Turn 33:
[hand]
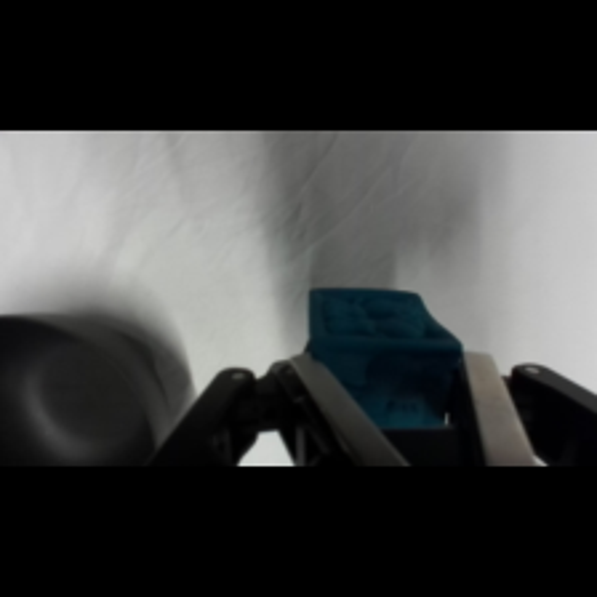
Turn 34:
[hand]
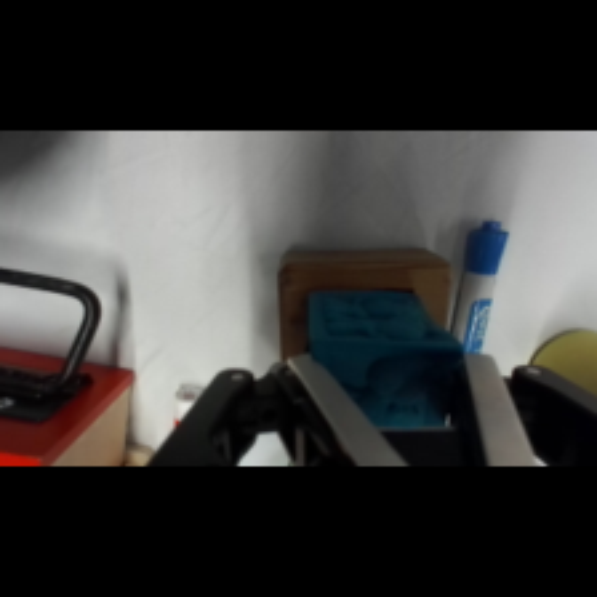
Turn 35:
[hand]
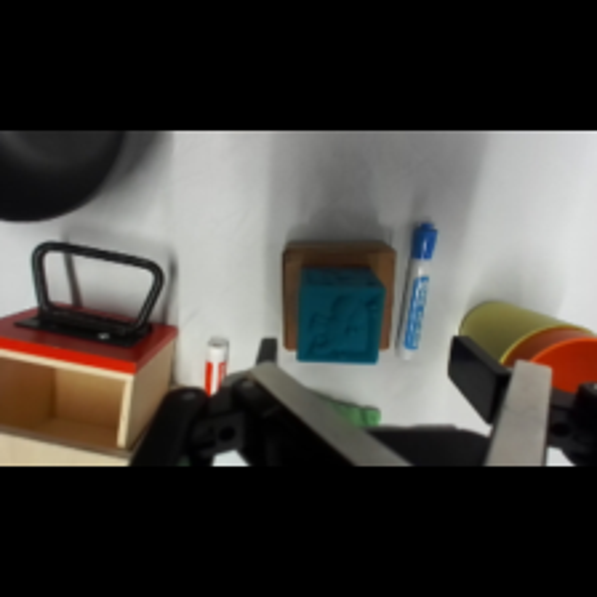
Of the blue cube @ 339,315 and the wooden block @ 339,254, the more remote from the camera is the wooden block.
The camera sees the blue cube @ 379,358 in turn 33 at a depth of 4.5 inches.
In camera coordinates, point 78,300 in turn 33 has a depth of 9.9 inches.
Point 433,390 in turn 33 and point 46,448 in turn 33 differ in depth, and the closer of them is point 433,390 in turn 33.
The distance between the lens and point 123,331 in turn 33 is 10.0 inches.
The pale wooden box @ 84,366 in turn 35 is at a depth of 8.9 inches.
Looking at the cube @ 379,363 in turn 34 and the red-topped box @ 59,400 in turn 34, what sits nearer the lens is the cube.
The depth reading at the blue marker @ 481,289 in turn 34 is 7.3 inches.
